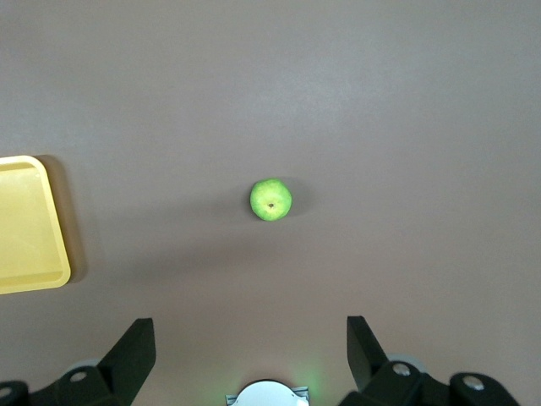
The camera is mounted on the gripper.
(1) How far to the side of the end effector does the apple at 270,200 lie?
Solution: Right: 1.2 cm.
(2) in gripper-cam coordinates, is the apple at 270,200 an up move or a down move?
Solution: Up.
